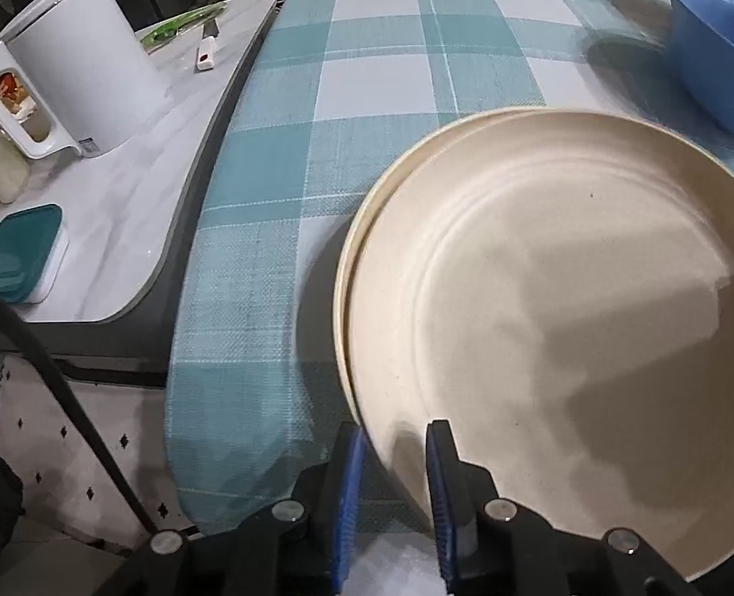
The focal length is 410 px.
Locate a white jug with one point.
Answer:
[83, 62]

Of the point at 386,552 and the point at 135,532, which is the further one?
the point at 135,532

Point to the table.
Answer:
[398, 55]

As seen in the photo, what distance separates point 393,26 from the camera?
27.8cm

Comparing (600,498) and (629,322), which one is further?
(629,322)

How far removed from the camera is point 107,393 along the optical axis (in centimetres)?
65.4

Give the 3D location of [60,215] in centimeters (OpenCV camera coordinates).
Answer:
(-31.6, -9.1, 32.2)

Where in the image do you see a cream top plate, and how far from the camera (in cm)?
(582, 326), 14.3 cm

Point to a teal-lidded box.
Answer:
(20,251)

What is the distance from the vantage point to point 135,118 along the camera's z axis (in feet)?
1.295

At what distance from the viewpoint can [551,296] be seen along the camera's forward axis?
0.149 m

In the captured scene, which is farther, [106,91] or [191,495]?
[106,91]

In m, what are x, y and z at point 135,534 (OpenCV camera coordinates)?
(-0.425, 0.408, 0.542)

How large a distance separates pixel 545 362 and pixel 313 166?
0.159 meters

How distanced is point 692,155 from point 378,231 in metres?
0.151

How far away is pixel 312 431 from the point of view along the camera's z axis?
16.0cm

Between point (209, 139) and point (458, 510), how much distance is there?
1.370 feet

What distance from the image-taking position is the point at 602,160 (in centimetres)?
16.1

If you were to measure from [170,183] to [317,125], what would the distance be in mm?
200

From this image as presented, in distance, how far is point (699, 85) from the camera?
0.616ft

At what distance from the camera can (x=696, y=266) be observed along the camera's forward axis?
141 millimetres
